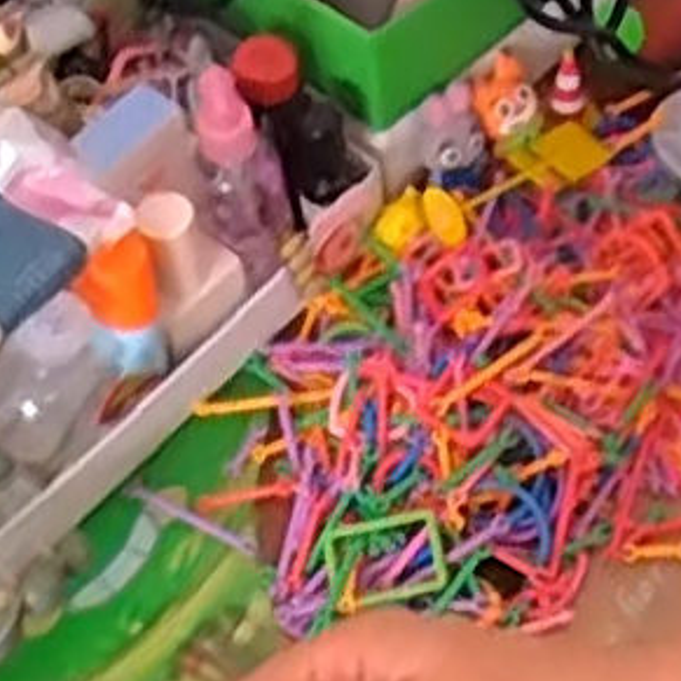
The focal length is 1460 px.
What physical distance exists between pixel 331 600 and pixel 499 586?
66mm

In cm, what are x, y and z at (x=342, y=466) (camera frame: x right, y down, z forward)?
(0.1, 5.2, 60.5)

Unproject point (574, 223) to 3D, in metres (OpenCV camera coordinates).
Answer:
(0.107, -0.053, 0.658)

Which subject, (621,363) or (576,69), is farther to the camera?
(576,69)

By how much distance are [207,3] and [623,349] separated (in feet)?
0.800

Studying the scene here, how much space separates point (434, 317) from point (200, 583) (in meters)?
0.149

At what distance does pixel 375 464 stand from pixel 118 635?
122 mm

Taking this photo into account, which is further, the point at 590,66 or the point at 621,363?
the point at 590,66

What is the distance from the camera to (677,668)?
0.391 metres

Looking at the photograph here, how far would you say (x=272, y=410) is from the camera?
63.1 cm

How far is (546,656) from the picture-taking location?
1.299 ft

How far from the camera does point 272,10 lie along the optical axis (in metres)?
0.638

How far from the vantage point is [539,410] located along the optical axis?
599mm

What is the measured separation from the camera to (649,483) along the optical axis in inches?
23.70

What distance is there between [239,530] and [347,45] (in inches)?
8.23

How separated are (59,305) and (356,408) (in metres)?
0.138

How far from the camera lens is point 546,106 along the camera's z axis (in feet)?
2.309

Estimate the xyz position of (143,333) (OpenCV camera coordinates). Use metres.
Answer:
(-0.078, -0.003, 0.583)

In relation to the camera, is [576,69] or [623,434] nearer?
[623,434]

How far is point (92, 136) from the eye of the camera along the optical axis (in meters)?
0.607

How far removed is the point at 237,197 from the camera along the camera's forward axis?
2.003 feet
